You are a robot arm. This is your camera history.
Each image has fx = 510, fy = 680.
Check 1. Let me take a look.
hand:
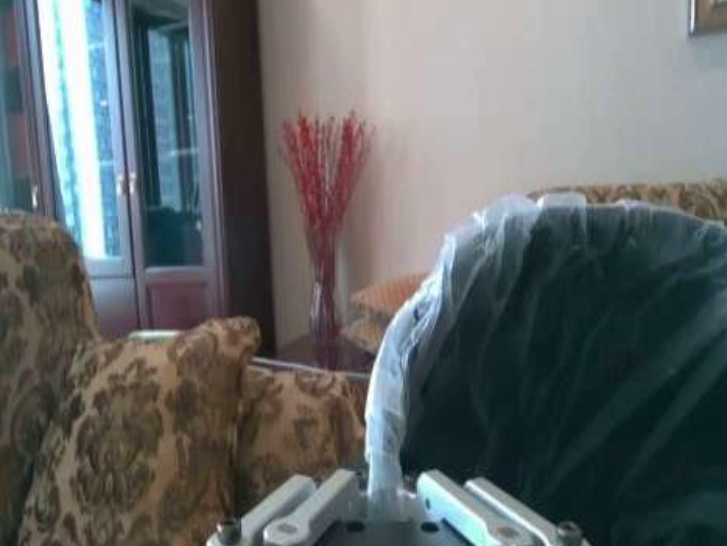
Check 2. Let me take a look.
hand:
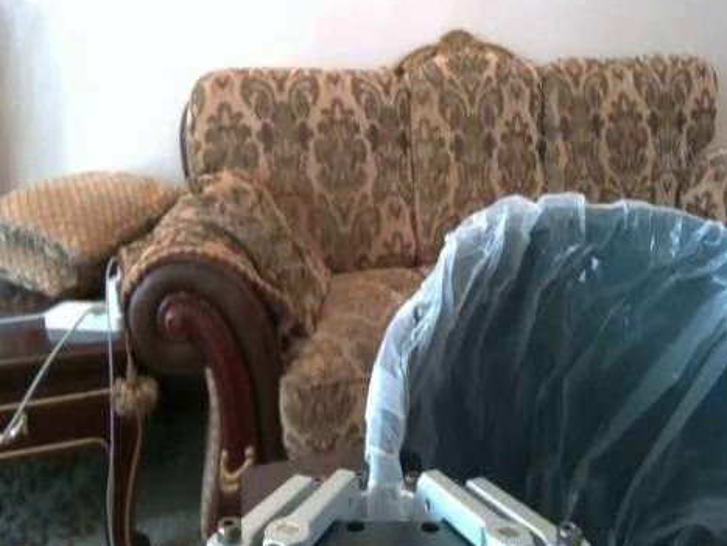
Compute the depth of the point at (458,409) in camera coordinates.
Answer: It's 0.25 m away.
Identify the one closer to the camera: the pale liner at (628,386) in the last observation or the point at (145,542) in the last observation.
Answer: The closer one is the pale liner at (628,386) in the last observation.
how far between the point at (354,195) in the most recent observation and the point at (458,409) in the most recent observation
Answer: The distance is about 1.48 m.
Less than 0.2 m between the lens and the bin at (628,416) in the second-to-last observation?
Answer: no
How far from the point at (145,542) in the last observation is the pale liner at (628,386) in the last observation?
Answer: They're about 1.33 m apart.
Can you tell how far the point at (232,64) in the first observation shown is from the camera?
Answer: It's roughly 2.18 m from the lens.
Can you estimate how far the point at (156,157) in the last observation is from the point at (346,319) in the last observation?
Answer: Just about 0.98 m.
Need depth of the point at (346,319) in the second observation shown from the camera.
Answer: The depth is 1.32 m.
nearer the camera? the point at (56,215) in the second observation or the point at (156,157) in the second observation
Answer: It's the point at (56,215) in the second observation.
